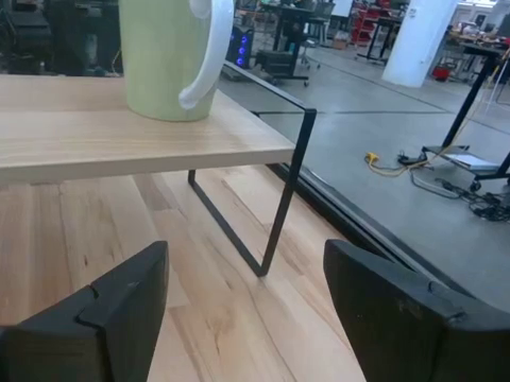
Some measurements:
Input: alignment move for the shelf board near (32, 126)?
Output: Left by 139 millimeters, then up by 14 millimeters.
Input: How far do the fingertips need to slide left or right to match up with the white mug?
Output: Left by 43 millimeters.
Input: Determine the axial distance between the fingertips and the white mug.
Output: About 183 millimeters.
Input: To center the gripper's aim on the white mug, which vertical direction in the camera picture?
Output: Up.
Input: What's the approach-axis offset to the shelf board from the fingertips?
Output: About 147 millimeters.
